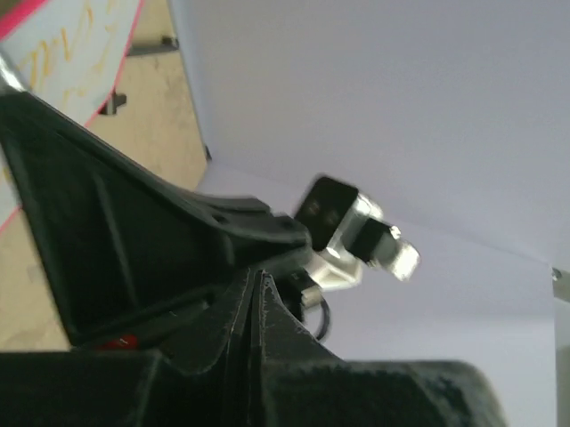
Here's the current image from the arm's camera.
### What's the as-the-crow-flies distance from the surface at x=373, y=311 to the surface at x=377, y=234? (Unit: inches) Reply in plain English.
approx 28.7 in

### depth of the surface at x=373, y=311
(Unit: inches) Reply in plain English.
Depth: 35.0 in.

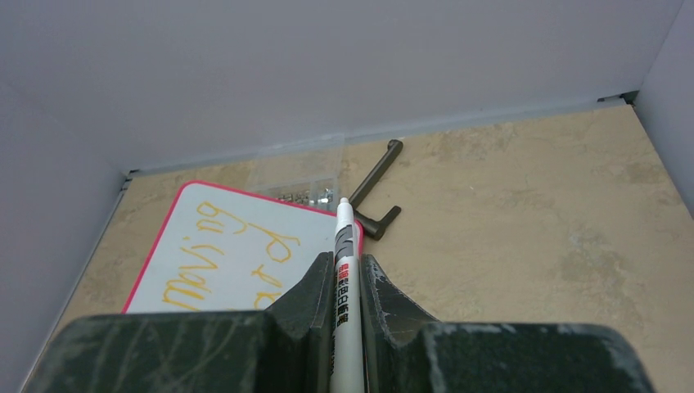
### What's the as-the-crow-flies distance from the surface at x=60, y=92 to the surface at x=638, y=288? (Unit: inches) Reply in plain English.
approx 42.6 in

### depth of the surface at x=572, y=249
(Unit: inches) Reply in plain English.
Depth: 20.3 in.

